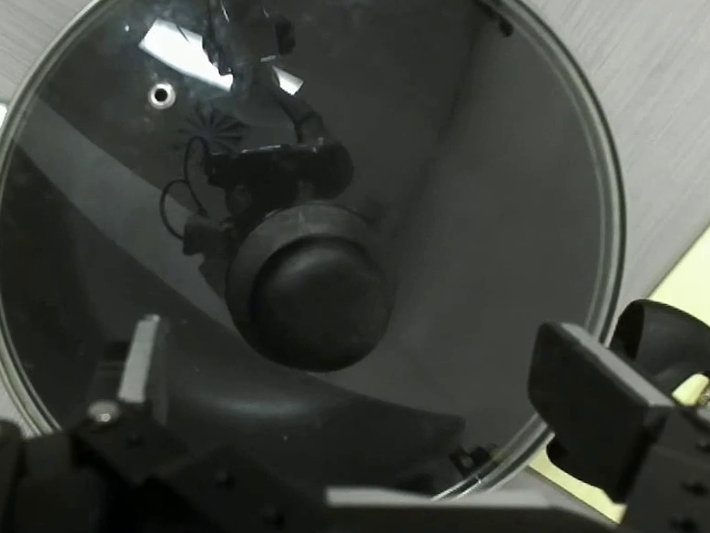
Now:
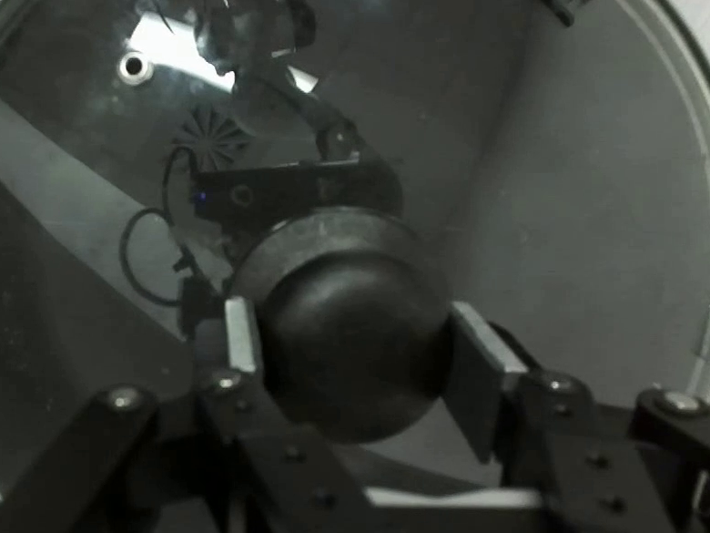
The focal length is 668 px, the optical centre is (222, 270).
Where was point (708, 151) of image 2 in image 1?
[595, 156]
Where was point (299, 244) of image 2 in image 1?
[284, 228]
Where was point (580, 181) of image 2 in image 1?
[500, 178]
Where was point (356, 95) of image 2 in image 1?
[329, 112]
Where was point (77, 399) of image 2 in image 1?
[114, 345]
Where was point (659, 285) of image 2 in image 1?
[559, 257]
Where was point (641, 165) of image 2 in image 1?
[546, 166]
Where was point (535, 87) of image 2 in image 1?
[467, 105]
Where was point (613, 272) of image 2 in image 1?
[525, 247]
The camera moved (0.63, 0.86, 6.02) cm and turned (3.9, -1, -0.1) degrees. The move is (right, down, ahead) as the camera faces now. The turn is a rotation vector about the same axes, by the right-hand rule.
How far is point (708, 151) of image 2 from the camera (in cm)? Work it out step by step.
Same point in image 1: (595, 156)
Lens distortion: small
Corrected for the turn = (595, 156) rotated by (-3.9, 1, 0.1) degrees = (607, 202)
Parallax in x = 607 - 708 = -101 px
Pixels from centre = 607 - 222 = 385 px
Depth = (focal length * move right - pixels from centre * move ahead) / parallax = (668 * 0.63 - 385 * 6.02) / (-101) = (420.84 - 2317.7) / (-101) = -1896.86 / (-101) = 18.8 cm
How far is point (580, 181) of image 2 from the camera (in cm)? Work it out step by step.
Same point in image 1: (500, 178)
Lens distortion: small
Corrected for the turn = (500, 178) rotated by (-3.9, 1, 0.1) degrees = (512, 224)
Parallax in x = 512 - 580 = -68 px
Pixels from centre = 512 - 222 = 290 px
Depth = (focal length * move right - pixels from centre * move ahead) / parallax = (668 * 0.63 - 290 * 6.02) / (-68) = (420.84 - 1745.8) / (-68) = -1324.96 / (-68) = 19.5 cm
